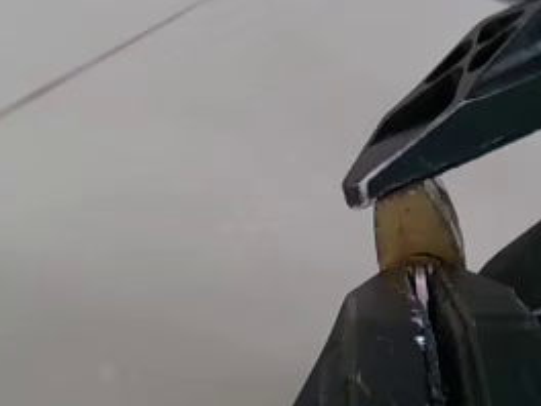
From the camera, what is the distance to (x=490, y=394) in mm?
65

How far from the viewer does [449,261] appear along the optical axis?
8.9cm

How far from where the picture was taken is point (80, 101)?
0.340 meters

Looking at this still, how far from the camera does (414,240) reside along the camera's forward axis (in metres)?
0.097

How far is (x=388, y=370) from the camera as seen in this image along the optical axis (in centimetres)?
7.1

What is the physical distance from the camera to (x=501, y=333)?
0.237 ft

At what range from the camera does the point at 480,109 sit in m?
0.111
